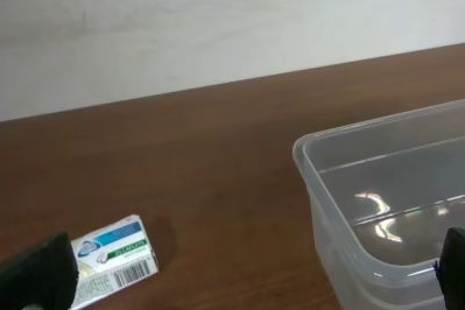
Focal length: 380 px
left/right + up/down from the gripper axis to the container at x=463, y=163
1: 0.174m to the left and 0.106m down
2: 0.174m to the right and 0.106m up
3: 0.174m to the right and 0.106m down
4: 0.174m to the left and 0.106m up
3: 0.174m to the right and 0.106m down
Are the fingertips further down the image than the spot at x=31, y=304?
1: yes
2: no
2: no
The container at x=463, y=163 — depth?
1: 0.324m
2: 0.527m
1: 0.324m
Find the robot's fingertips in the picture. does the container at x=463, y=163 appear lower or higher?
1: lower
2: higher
2: higher
